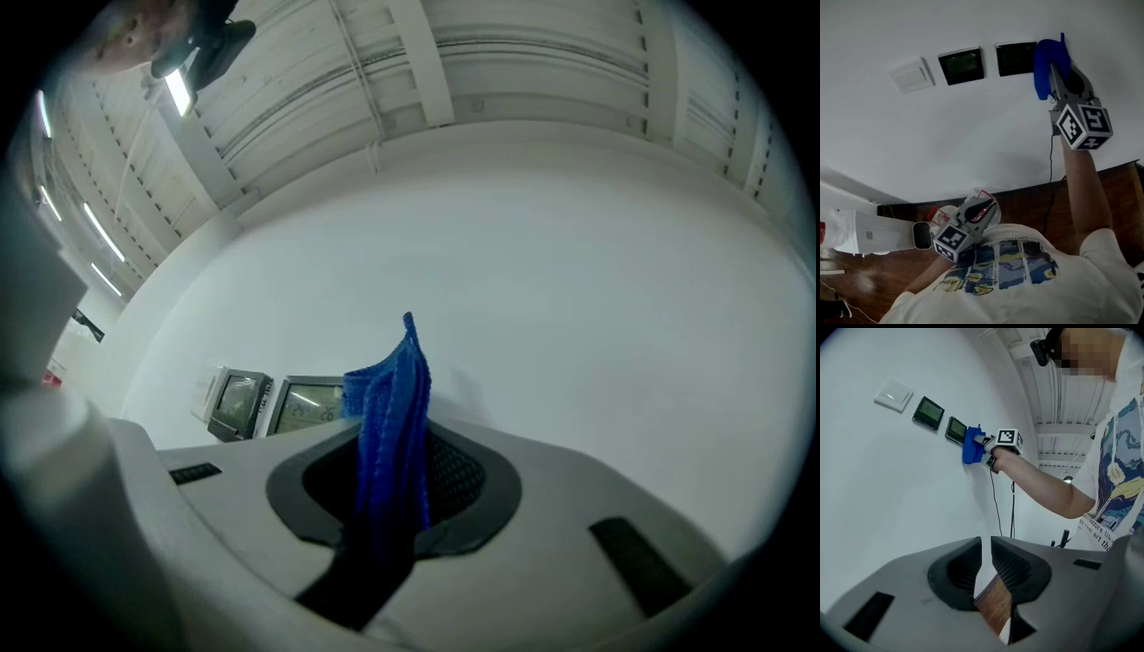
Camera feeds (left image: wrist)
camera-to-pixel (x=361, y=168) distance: 85 cm.
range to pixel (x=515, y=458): 6 cm.
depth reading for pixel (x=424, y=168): 57 cm.
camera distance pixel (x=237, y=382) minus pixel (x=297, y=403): 4 cm.
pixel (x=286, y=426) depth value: 13 cm.
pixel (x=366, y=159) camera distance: 81 cm.
